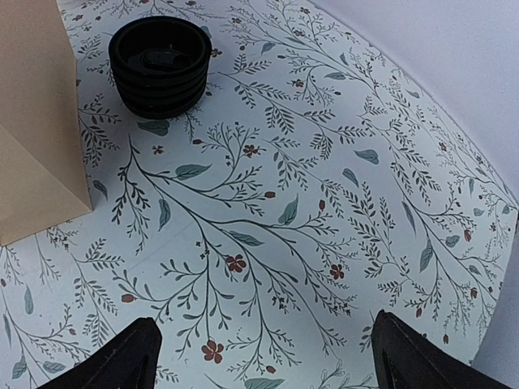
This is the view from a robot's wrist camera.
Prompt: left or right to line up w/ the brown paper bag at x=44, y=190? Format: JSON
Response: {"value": "left"}

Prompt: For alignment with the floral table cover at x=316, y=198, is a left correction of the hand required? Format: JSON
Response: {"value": false}

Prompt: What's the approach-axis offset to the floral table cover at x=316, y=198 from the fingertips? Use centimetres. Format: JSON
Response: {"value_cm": 16.7}

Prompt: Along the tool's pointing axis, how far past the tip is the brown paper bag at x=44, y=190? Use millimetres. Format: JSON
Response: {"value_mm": 73}

